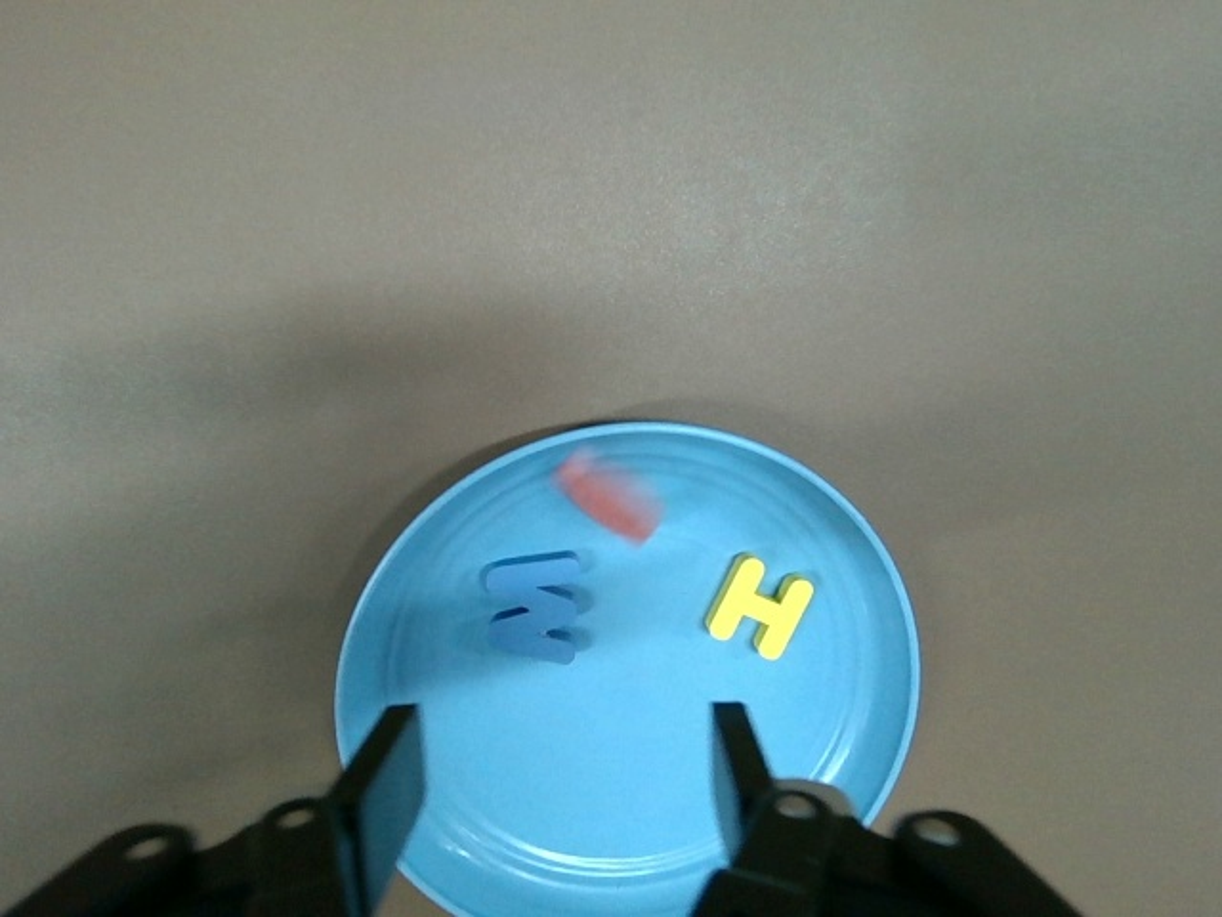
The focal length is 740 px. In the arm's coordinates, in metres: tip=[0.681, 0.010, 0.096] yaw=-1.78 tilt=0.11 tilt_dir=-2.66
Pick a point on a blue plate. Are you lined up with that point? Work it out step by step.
Blue plate: at (569, 772)
Going straight down, the gripper lands at: (561, 584)
Gap right in the image ≈ 0.001 m
Gap up in the image ≈ -0.074 m
Image right, in the arm's axes = (cos(yaw), sin(yaw)) = (cos(-1.78), sin(-1.78)) = (-0.208, -0.978)
Image up, in the arm's axes = (-sin(yaw), cos(yaw)) = (0.978, -0.208)
Move = gap right × image right + gap up × image up = 0.001 × (-0.208, -0.978) + (-0.074) × (0.978, -0.208) = (-0.073, 0.014) m
Target = tip + move = (0.681, 0.010) + (-0.073, 0.014) = (0.608, 0.024) m
Distance to move = √((-0.073)² + 0.014²) = 0.074 m
Lined up (within 0.02 m)? 0.074 ≥ 0.02, so no
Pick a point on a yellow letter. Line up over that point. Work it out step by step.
Yellow letter: at (739, 600)
Going straight down, the gripper lands at: (561, 584)
Gap right in the image ≈ 0.062 m
Gap up in the image ≈ -0.009 m
Image right, in the arm's axes = (cos(yaw), sin(yaw)) = (cos(-1.78), sin(-1.78)) = (-0.208, -0.978)
Image up, in the arm's axes = (-sin(yaw), cos(yaw)) = (0.978, -0.208)
Move = gap right × image right + gap up × image up = 0.062 × (-0.208, -0.978) + (-0.009) × (0.978, -0.208) = (-0.022, -0.059) m
Target = tip + move = (0.681, 0.010) + (-0.022, -0.059) = (0.659, -0.049) m
Distance to move = √((-0.022)² + (-0.059)²) = 0.063 m
Lined up already (within 0.02 m)? 0.063 ≥ 0.02, so no
